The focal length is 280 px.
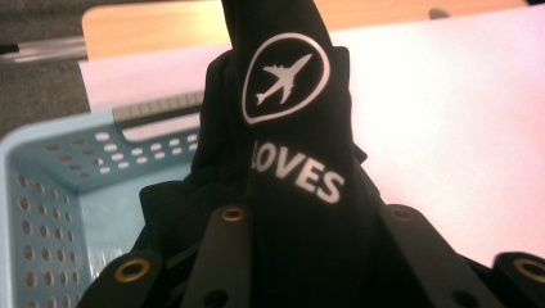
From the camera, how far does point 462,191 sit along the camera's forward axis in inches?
12.78

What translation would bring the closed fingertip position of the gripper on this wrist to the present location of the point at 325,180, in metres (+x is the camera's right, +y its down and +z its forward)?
(0.004, -0.001, -0.042)

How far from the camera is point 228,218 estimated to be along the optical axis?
0.242 feet

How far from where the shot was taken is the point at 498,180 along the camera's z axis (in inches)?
13.52

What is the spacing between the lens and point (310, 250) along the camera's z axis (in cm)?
6.6

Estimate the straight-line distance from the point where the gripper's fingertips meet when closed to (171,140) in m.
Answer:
0.148

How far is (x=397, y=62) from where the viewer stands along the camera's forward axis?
1.262 feet

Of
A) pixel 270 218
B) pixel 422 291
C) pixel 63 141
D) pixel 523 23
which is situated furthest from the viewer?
pixel 523 23

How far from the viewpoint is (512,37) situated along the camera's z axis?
470 mm

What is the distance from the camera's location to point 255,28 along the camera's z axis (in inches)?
3.62

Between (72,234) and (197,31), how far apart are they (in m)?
0.267

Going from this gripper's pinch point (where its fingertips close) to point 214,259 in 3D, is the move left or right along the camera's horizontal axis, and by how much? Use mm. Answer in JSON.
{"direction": "left", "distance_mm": 22}

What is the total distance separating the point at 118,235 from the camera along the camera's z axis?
8.95 inches

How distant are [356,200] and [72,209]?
9.17 inches

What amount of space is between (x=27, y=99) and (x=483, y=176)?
1.132m

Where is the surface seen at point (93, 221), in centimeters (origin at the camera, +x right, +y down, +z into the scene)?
(-14.8, 5.5, 22.8)

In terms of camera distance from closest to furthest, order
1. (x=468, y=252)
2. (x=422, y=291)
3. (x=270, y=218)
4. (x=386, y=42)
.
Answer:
1. (x=422, y=291)
2. (x=270, y=218)
3. (x=468, y=252)
4. (x=386, y=42)

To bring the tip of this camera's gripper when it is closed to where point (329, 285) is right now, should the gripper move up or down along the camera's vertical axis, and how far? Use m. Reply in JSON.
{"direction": "down", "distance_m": 0.023}

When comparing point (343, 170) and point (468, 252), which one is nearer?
point (343, 170)

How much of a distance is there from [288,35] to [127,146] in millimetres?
174

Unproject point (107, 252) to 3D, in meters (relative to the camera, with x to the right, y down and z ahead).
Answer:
(-0.132, 0.078, 0.221)

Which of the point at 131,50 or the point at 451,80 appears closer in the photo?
the point at 131,50

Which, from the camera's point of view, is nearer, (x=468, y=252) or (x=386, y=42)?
(x=468, y=252)

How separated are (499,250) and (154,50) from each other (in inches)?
17.83

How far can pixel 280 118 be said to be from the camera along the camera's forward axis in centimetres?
8.0

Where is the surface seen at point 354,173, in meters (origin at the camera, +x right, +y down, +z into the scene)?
(0.022, 0.005, 0.075)

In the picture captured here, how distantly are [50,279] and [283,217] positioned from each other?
0.182 m
